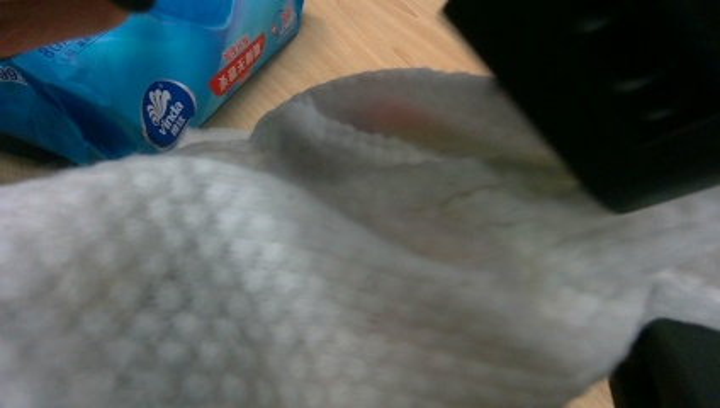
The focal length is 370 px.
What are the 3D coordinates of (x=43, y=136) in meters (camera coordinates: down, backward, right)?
(-0.030, -0.160, -0.138)

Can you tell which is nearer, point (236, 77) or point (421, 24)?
point (236, 77)

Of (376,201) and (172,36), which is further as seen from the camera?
(172,36)

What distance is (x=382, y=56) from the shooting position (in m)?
0.289

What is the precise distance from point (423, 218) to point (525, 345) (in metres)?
0.024

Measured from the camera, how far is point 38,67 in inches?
5.82

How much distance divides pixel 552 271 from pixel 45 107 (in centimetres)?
19.3

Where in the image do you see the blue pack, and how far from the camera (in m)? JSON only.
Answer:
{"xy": [153, 68], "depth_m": 0.175}

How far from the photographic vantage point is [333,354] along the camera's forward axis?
2.28 inches

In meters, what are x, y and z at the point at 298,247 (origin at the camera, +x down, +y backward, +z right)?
(0.007, -0.062, -0.010)

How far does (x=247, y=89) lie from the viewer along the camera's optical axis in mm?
247

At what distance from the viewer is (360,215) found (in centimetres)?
6.4

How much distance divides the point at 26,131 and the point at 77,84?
0.126 feet

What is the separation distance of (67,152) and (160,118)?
1.62 inches

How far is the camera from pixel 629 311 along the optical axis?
0.170 ft

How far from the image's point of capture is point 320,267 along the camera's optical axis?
61 mm

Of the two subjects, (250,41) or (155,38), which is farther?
(250,41)

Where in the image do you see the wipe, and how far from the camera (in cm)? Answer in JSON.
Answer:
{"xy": [298, 281], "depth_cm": 6.1}

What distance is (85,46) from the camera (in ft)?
0.511
